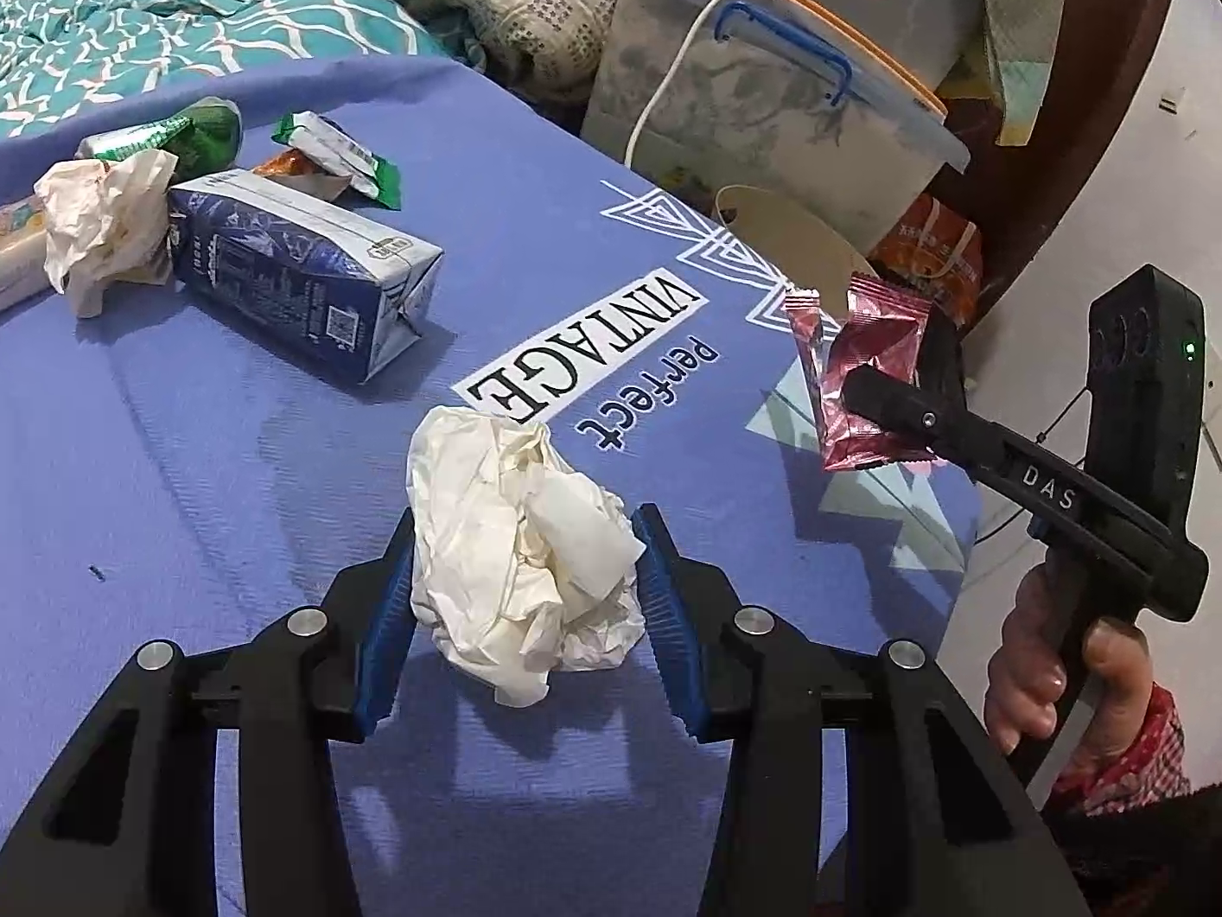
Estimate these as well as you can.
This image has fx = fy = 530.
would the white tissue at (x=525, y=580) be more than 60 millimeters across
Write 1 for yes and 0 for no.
0
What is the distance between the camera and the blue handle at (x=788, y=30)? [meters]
0.382
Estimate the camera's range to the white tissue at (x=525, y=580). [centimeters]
9.5
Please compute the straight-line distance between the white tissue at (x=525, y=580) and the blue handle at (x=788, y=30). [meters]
0.545
